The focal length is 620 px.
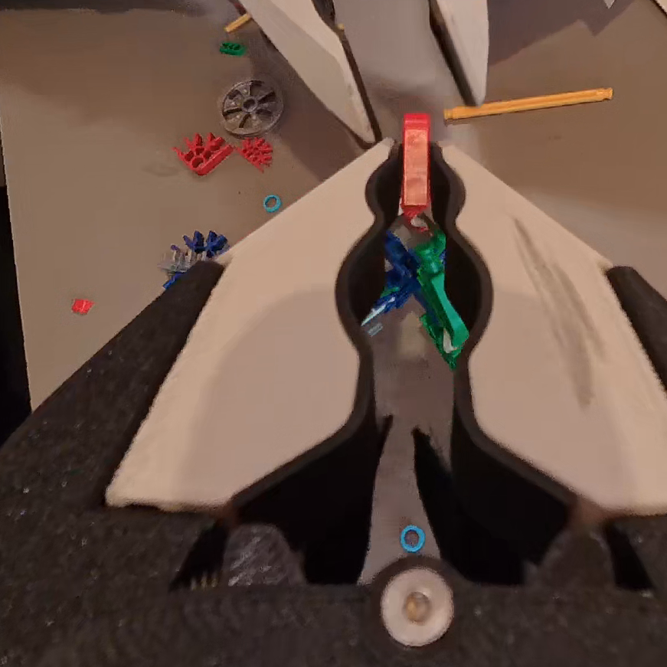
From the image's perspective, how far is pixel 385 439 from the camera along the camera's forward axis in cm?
28.3

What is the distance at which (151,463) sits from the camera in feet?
0.244

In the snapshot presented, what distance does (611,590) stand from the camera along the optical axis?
0.190 ft

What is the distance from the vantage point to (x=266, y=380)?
0.265 ft

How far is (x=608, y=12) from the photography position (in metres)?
0.292

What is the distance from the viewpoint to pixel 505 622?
5.5cm

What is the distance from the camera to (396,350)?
29.0cm

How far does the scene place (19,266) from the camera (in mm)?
353
